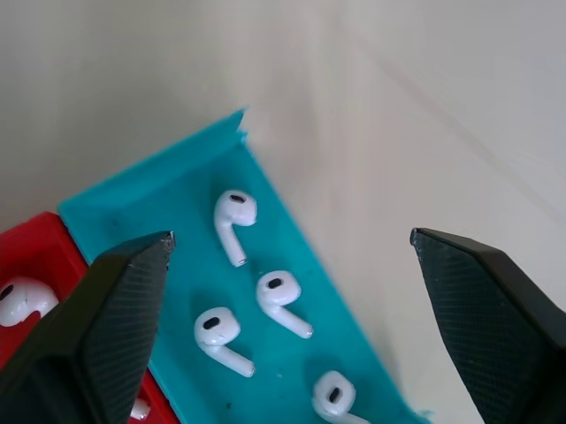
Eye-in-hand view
From the viewpoint of this photo, the point at (170,208) is 17.2 cm away.
The picture puts the point at (296,52) at a depth of 20.0 cm.
From the look of it, the point at (464,288) is 7.6 cm from the camera.
